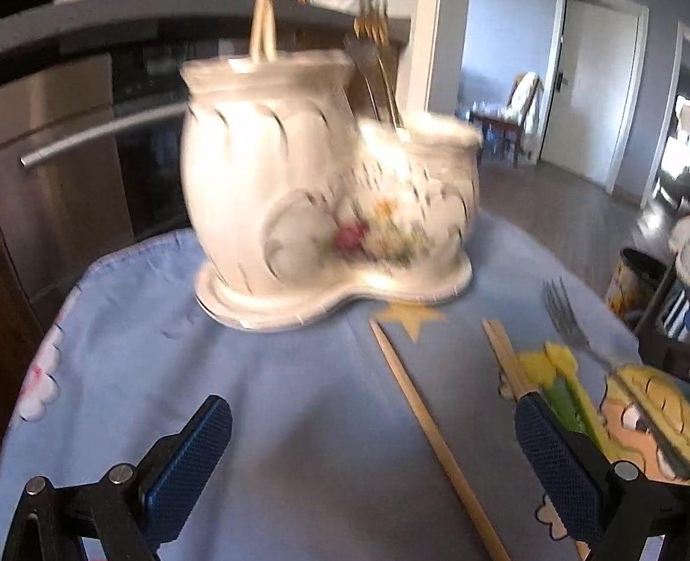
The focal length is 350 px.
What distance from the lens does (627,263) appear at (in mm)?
797

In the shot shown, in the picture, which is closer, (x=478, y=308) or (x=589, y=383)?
(x=589, y=383)

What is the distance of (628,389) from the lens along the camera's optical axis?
169 mm

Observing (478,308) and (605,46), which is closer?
(478,308)

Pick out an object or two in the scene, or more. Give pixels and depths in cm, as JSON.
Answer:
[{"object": "blue cartoon-print cloth", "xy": [261, 385], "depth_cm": 17.4}, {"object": "white flowered ceramic utensil holder", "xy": [329, 190], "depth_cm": 15.8}, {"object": "silver fork", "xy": [575, 328], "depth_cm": 22.0}, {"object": "single chopstick", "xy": [449, 459], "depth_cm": 14.2}]

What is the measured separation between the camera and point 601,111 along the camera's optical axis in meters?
2.480

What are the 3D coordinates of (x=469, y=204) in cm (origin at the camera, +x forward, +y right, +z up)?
(18.6, 6.9, 4.3)

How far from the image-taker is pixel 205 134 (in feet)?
0.457

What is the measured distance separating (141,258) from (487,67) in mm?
3653

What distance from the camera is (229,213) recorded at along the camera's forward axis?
15.3 centimetres

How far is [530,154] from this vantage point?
9.710 ft

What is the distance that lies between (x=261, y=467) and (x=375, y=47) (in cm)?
26.1

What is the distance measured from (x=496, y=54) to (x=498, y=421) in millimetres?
3695

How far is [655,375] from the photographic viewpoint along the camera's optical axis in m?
0.176

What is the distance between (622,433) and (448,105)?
3.809 feet

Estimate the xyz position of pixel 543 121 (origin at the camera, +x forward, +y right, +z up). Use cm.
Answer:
(275.3, 186.8, 157.0)

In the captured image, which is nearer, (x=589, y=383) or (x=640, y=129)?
(x=589, y=383)

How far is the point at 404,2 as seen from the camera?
0.789m
